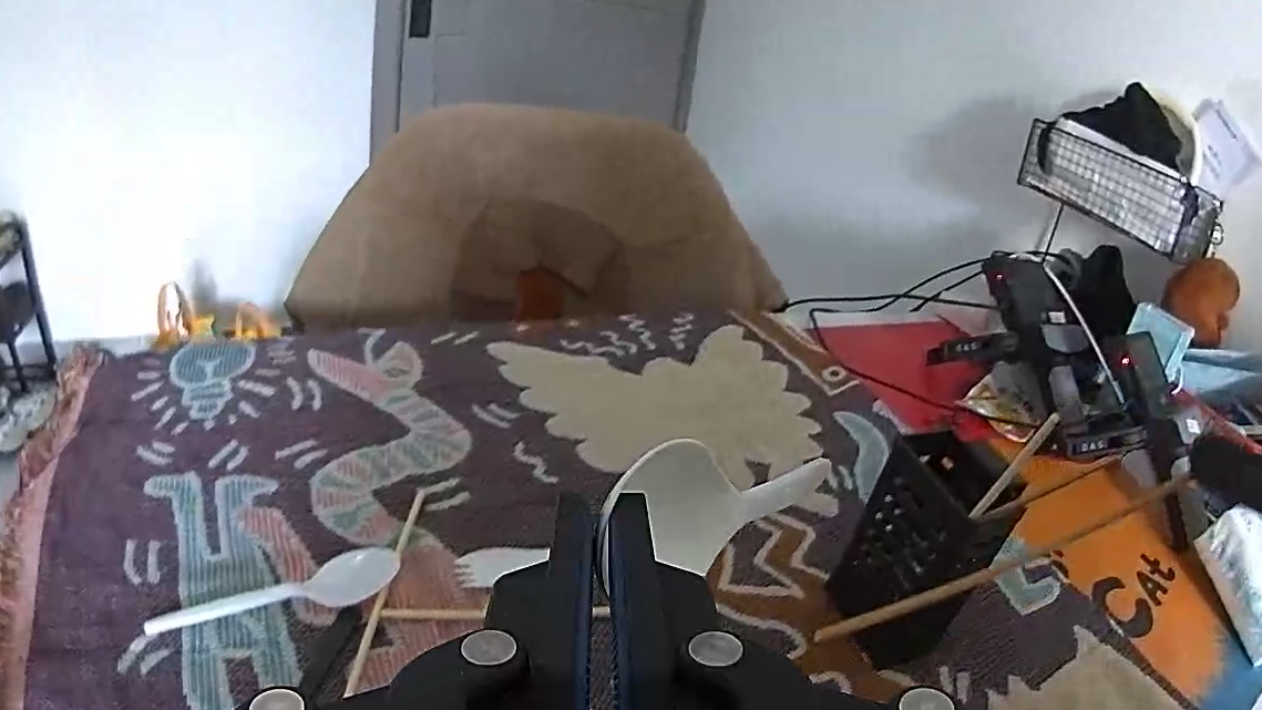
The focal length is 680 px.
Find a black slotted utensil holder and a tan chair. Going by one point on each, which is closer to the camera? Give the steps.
Black slotted utensil holder: at (913, 554), depth ≈ 32.4 cm
Tan chair: at (524, 222), depth ≈ 80.0 cm
Comparison: 32.4 < 80.0
Answer: black slotted utensil holder
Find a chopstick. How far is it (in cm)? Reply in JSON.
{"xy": [989, 572], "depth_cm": 31.7}
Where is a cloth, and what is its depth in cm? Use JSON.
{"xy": [149, 432], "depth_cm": 43.2}
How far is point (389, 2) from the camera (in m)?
1.479
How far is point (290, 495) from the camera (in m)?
0.410
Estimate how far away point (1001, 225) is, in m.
0.948
